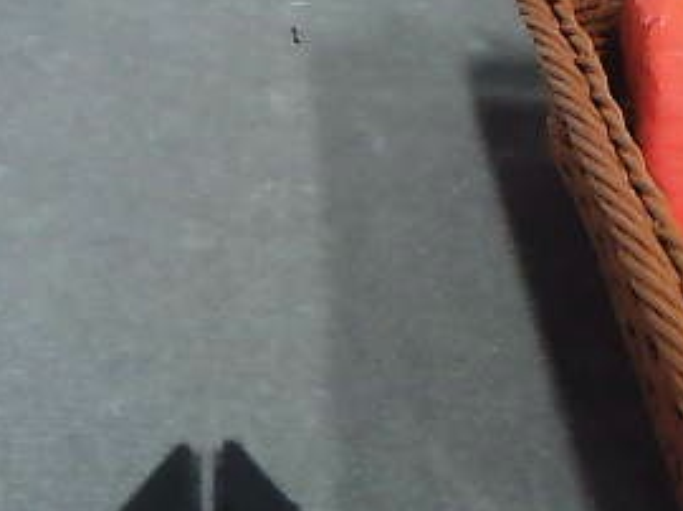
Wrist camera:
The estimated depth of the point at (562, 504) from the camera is 12 inches.
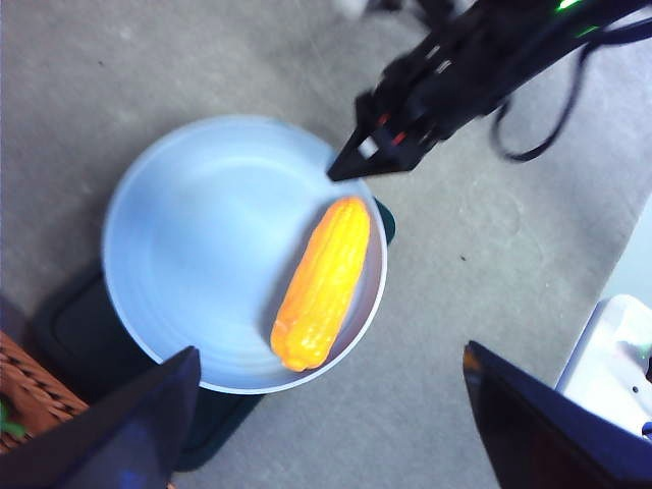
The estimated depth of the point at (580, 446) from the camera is 3 inches.
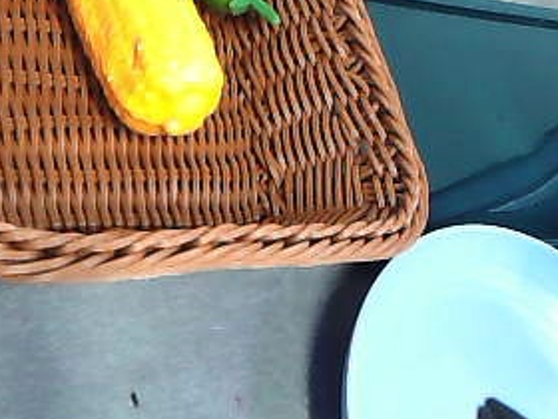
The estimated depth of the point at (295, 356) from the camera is 15 inches.
